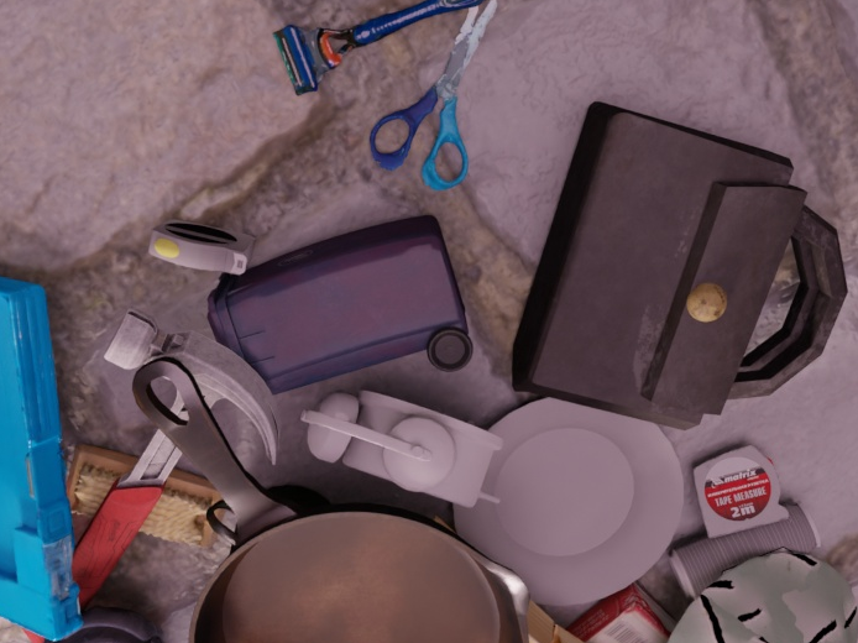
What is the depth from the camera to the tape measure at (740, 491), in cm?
84.7
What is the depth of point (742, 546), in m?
0.845
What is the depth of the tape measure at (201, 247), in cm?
75.1
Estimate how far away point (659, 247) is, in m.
0.708
